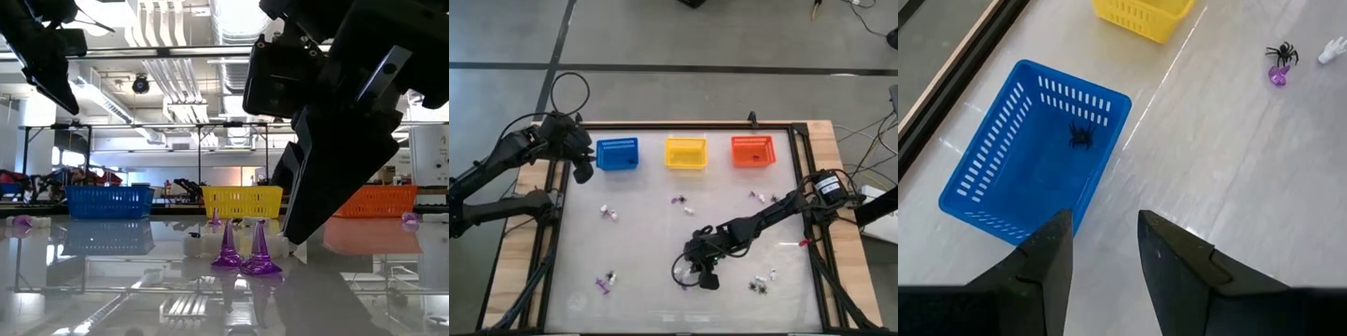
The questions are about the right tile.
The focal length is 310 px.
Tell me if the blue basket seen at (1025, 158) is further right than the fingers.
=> No.
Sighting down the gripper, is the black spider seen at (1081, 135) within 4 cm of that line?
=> Yes.
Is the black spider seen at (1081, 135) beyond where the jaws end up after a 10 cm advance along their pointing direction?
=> Yes.
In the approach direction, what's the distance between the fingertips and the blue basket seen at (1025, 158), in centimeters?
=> 20.0 cm.
